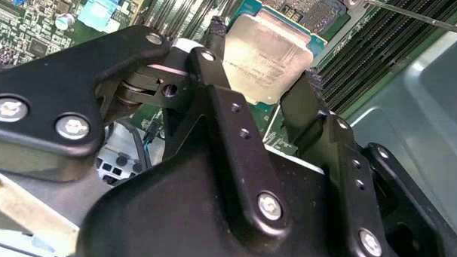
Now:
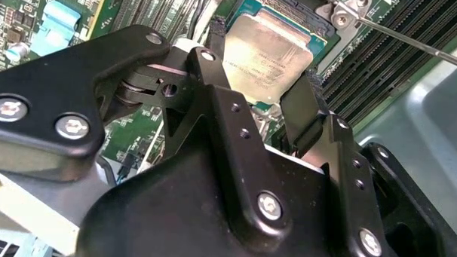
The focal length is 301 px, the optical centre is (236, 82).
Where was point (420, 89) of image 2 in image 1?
[418, 65]
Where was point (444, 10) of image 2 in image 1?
out of view
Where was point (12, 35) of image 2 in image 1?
[62, 6]
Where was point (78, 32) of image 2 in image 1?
[120, 5]
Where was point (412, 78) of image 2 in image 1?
[411, 55]
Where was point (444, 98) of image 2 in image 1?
[438, 71]
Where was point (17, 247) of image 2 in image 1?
hidden
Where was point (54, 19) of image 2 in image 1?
out of view
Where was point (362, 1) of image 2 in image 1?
out of view
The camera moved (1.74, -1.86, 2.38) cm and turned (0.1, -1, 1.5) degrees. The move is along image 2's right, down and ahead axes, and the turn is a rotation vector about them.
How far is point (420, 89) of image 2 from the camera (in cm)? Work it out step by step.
Same point in image 1: (418, 65)
Lens distortion: small
Corrected for the turn = (418, 65) rotated by (-0.1, 1, -1.5) degrees = (425, 60)
Disparity in y = 60 - 89 = -29 px
Pixels from centre = 60 - 82 = -22 px
Depth = (focal length · move down - pixels from centre · move ahead) / disparity = (301 · (-1.86) - (-22) · 2.38) / (-29) = (-559.86 - (-52.36)) / (-29) = -507.5 / (-29) = 17.5 cm
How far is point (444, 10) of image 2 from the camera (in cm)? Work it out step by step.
Same point in image 1: out of view, so can't triangulate
Depth by eye ≈ 15.0 cm
